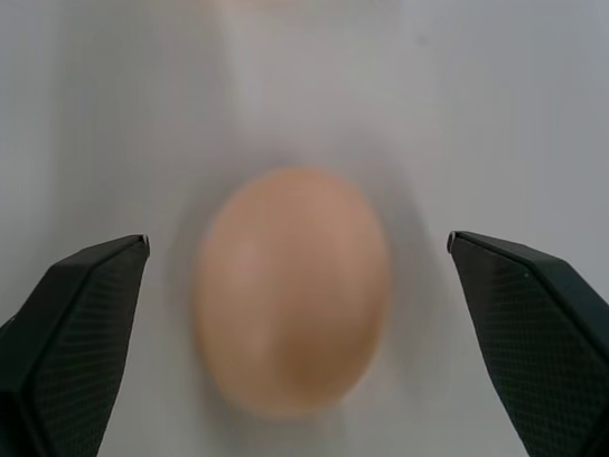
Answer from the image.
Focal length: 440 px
Input: Who is nearer to the camera, the point at [50, 324] or the point at [343, 342]?
Output: the point at [50, 324]
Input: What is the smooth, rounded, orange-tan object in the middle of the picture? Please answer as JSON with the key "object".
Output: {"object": "egg"}
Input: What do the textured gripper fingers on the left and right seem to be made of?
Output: They seem to be made of plastic or rubber.
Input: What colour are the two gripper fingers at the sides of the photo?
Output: Black
Input: Nearer to camera: the point at [545, 397], or the point at [319, 272]?
Output: the point at [545, 397]
